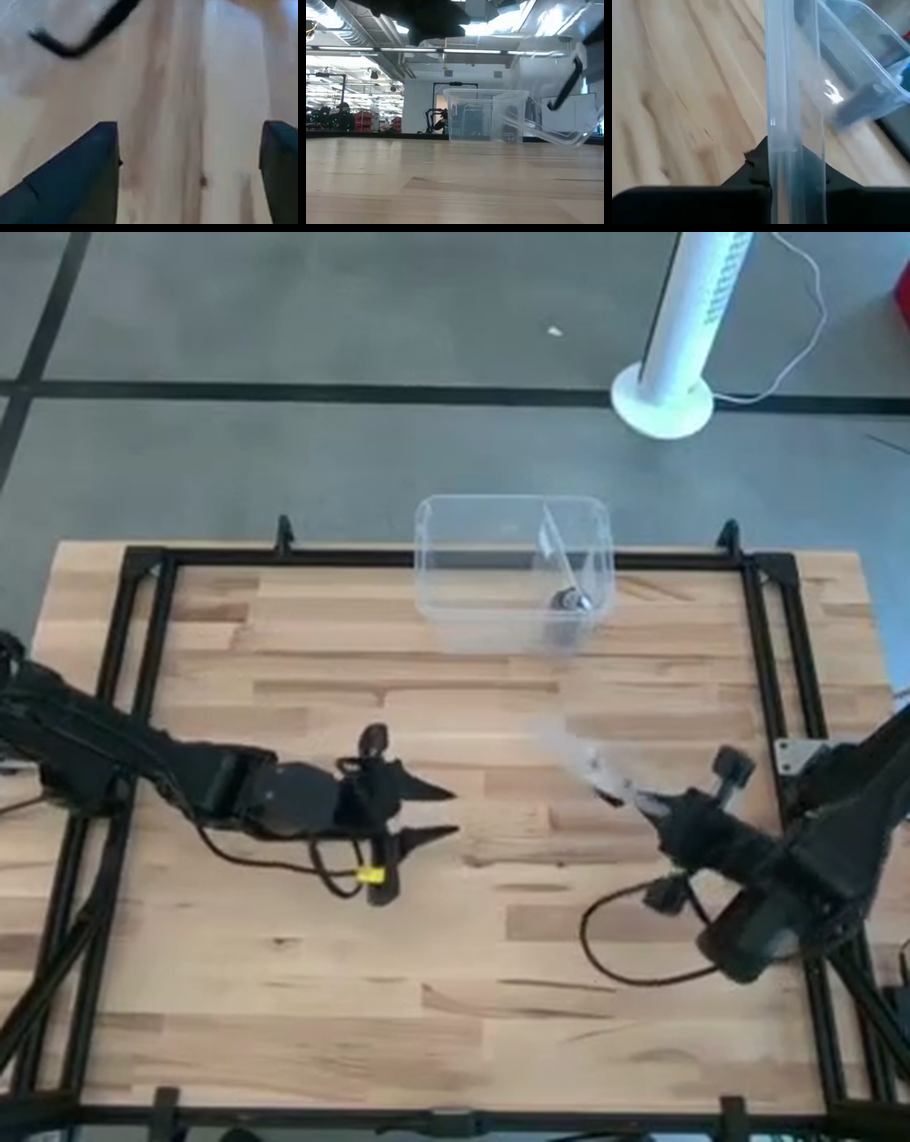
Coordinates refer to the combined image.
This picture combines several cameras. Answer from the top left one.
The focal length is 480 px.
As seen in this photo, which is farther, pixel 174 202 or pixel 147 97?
pixel 147 97

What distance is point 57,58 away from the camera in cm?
43.1

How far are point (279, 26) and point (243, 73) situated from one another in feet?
0.277

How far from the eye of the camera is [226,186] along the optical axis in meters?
0.335

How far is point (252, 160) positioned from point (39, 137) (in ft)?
0.520

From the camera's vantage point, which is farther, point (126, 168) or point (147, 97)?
point (147, 97)

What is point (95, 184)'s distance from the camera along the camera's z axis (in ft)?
0.260

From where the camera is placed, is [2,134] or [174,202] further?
[2,134]

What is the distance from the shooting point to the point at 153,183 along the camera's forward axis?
337mm

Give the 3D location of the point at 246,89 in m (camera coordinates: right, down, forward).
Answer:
(0.081, -0.019, 0.404)

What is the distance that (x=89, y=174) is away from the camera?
0.254 ft

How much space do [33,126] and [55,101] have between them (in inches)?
1.21

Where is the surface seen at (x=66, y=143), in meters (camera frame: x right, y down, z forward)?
(-0.062, 0.023, 0.360)

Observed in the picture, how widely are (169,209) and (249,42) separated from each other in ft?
0.659

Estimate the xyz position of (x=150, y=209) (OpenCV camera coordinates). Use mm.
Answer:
(1, 63, 321)

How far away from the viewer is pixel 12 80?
1.341 ft

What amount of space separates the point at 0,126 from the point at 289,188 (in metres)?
0.316

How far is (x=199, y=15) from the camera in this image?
482mm

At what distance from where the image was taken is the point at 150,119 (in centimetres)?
37.9

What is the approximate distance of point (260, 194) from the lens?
33.1 cm

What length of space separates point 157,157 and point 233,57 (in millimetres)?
136
